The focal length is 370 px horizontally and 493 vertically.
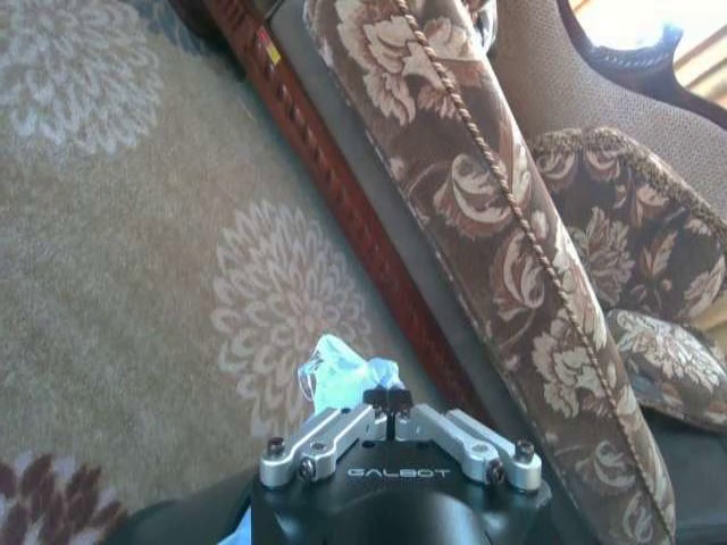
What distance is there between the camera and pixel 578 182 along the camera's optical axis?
1198 mm

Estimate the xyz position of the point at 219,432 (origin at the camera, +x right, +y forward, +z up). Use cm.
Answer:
(-22.6, 55.5, -17.6)

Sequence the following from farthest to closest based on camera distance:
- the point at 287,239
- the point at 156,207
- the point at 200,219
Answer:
the point at 287,239 → the point at 200,219 → the point at 156,207

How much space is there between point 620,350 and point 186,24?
52.51 inches

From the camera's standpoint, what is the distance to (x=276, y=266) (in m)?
0.76

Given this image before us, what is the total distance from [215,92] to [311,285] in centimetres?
37.0

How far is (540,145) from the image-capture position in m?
1.22

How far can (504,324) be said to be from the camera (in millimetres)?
752

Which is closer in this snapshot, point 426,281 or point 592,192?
point 426,281

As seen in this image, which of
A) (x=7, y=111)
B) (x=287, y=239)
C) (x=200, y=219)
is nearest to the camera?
(x=7, y=111)

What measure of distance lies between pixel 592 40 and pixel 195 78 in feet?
4.64

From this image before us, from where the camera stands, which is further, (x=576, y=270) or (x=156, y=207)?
(x=576, y=270)

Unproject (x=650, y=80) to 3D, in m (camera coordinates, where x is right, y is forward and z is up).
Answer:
(1.050, 1.380, 0.552)

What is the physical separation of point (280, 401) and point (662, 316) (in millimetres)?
1423

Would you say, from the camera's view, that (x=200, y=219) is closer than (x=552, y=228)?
Yes

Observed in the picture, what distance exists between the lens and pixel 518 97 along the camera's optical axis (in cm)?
131.2

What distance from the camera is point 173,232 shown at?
599 millimetres

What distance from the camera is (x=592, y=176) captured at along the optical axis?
47.12 inches

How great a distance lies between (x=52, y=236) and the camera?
46.3 centimetres

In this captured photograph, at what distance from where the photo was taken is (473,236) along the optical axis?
0.70 metres

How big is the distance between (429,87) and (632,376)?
0.92 metres

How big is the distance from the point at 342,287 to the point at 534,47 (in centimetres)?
97.8

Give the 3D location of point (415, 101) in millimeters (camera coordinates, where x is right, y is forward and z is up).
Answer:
(78, 634, 225)
